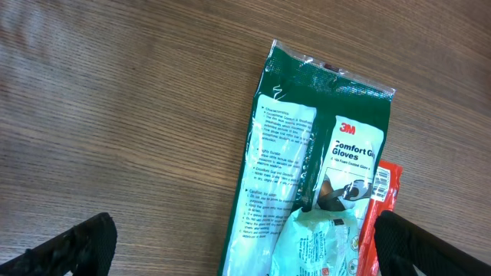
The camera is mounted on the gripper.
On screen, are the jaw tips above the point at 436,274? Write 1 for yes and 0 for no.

1

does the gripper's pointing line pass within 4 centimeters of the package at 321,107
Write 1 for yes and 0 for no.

0

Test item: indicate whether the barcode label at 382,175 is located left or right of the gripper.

right

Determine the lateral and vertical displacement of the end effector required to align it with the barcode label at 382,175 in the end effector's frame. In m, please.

right by 0.131 meters / down by 0.064 meters

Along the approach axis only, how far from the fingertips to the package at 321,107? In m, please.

roughly 0.132 meters

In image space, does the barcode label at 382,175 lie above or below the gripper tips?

above

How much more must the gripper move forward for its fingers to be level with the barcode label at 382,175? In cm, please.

roughly 12.8 centimeters

